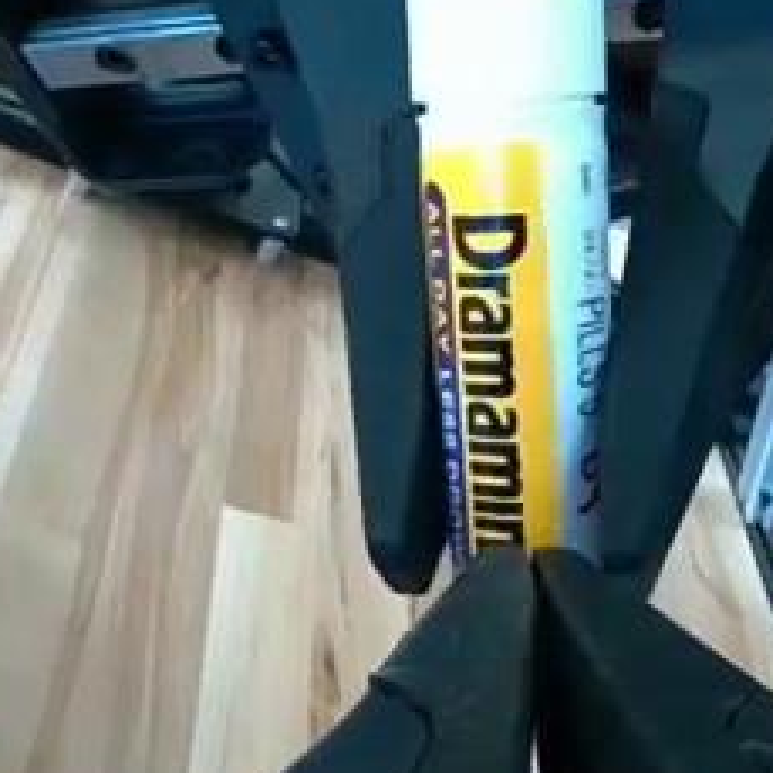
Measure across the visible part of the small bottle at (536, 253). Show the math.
True size ≈ 1.9 cm
Edge pixels: (428, 258), (606, 251)
Apparent size = √((606 - 428)² + (258 - 251)²) = 178 px
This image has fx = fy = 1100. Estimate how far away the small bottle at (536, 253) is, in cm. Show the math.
Depth = focal length · true size / apparent size = 1100 · 1.9 / 178 = 11.7 cm
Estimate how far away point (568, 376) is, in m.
0.117
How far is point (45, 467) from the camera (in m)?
0.445
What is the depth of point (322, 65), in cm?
13.5
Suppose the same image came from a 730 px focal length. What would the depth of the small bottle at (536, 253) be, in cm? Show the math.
Depth = focal length · true size / apparent size = 730 · 1.9 / 178 = 7.8 cm
